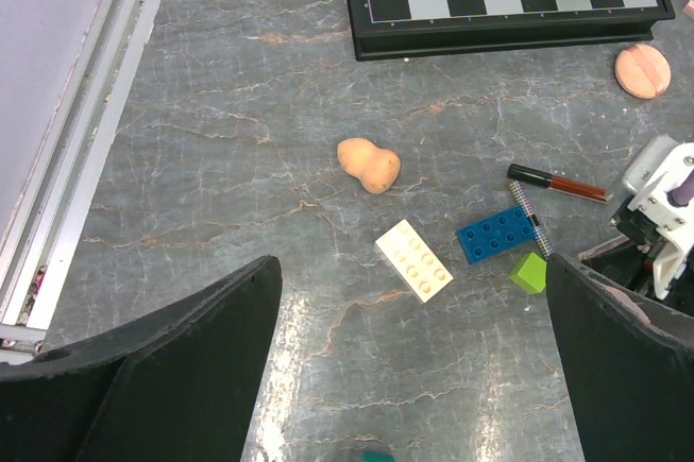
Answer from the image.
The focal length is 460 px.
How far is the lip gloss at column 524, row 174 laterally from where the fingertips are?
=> Probably 10.0 centimeters to the right.
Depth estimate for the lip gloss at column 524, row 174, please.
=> The camera is 41.4 centimeters from the lip gloss at column 524, row 174.
